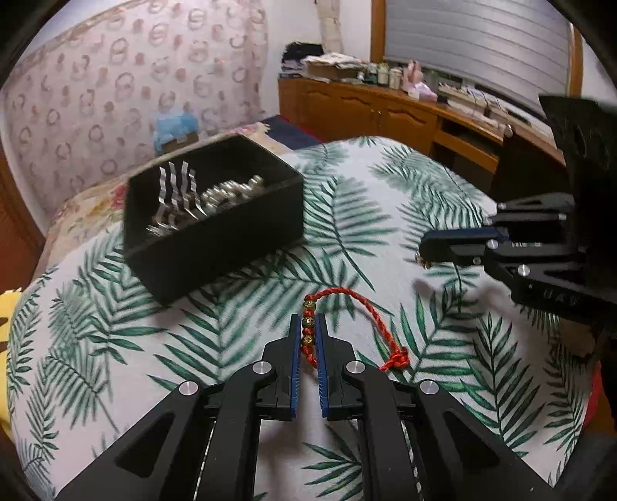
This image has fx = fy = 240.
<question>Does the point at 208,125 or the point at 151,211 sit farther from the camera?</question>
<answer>As for the point at 208,125 and the point at 151,211, the farther away is the point at 208,125.</answer>
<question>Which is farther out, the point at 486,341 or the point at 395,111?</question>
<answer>Seen from the camera, of the point at 486,341 and the point at 395,111 the further one is the point at 395,111.</answer>
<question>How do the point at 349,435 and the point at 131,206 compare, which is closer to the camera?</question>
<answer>Comparing how far the point at 349,435 and the point at 131,206 are from the camera, the nearer is the point at 349,435.</answer>
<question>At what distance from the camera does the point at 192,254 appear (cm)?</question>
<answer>The distance between the lens and the point at 192,254 is 13.6 centimetres.</answer>
